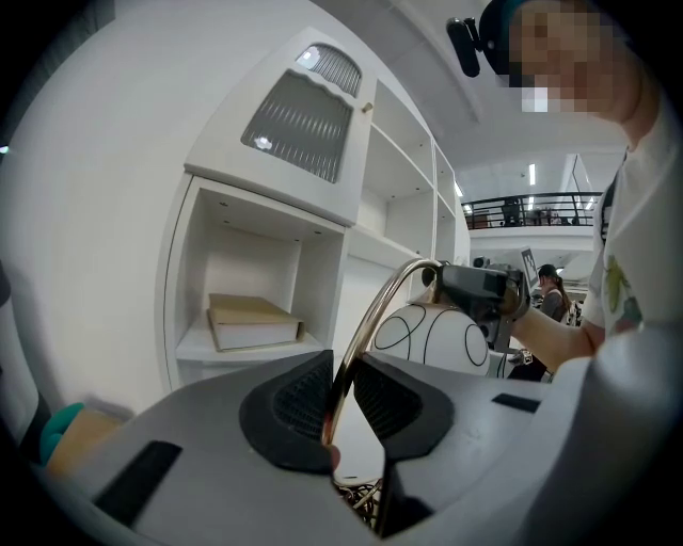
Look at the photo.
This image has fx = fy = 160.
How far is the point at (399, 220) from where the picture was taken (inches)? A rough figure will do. 27
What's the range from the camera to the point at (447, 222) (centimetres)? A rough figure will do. 77
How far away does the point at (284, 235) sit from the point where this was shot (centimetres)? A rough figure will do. 40
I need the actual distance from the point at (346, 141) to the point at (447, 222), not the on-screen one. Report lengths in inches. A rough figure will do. 30
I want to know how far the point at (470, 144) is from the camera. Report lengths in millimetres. 3032
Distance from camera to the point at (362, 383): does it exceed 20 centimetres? No.
